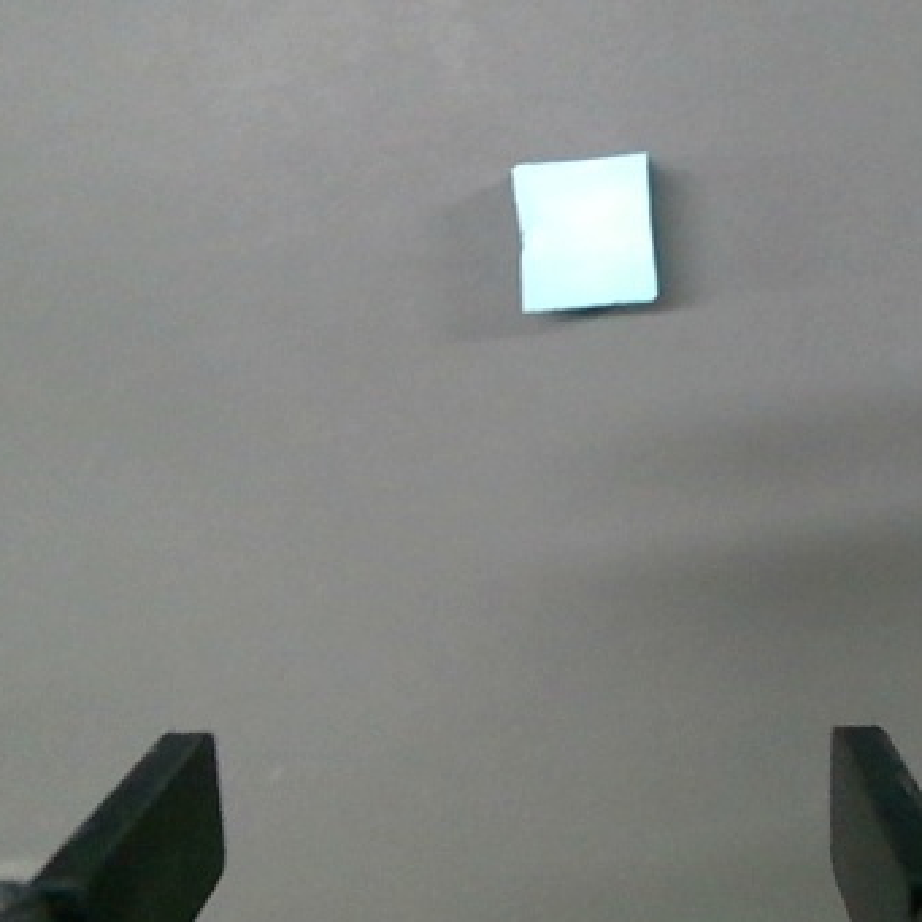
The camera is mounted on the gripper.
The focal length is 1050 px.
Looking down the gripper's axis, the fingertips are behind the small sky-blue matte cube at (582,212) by 12.1 inches.
